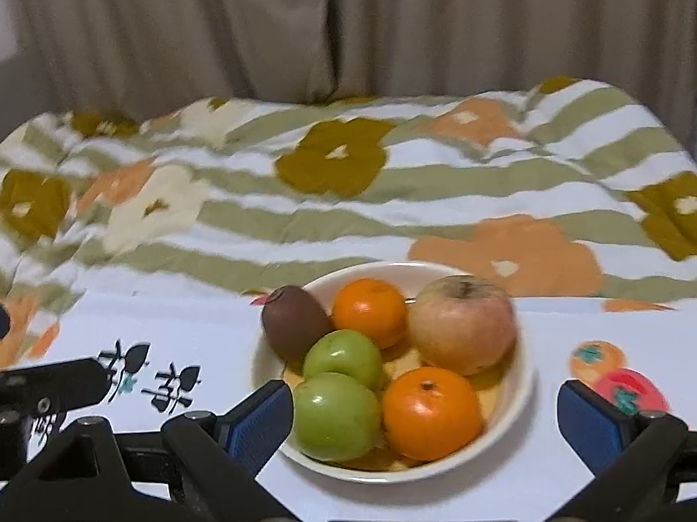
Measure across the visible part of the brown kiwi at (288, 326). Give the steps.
Actual size ≈ 4.9 cm
Edge pixels: (271, 349), (313, 296)
Apparent size = sqrt((313 - 271)^2 + (349 - 296)^2) = 68 px
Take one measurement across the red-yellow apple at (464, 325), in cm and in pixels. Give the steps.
Actual size ≈ 7.6 cm
Edge pixels: (409, 308), (516, 341)
Apparent size = sqrt((516 - 409)^2 + (341 - 308)^2) = 112 px
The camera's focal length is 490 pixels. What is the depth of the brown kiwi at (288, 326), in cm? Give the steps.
Distance = focal length * actual size / apparent size = 490 * 4.9 / 68 = 35.3 cm
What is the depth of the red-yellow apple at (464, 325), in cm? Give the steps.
Distance = focal length * actual size / apparent size = 490 * 7.6 / 112 = 33.2 cm
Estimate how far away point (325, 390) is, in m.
0.267
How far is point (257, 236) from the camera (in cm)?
84.6
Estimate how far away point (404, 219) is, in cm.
84.0
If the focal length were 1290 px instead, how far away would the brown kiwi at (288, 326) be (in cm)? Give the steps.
Distance = focal length * actual size / apparent size = 1290 * 4.9 / 68 = 93.0 cm
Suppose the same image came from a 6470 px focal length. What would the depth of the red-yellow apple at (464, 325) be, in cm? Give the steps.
Distance = focal length * actual size / apparent size = 6470 * 7.6 / 112 = 439.0 cm
